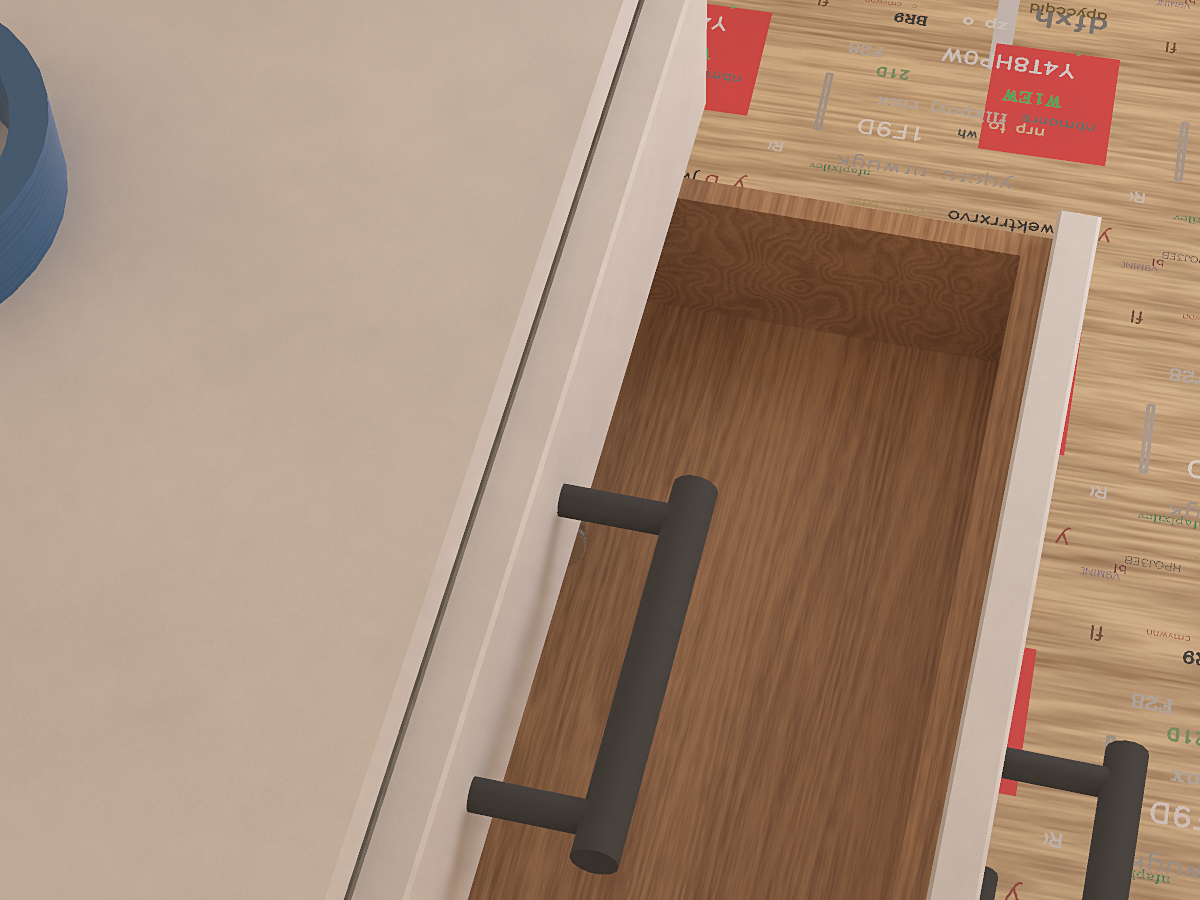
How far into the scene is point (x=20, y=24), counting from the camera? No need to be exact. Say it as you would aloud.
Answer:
sixty-seven centimetres
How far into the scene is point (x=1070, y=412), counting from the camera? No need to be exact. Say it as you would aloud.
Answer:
one hundred eleven centimetres
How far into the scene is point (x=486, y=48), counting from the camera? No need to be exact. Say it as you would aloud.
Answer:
sixty-six centimetres
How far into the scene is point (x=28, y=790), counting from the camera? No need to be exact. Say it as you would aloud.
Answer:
fifty-five centimetres
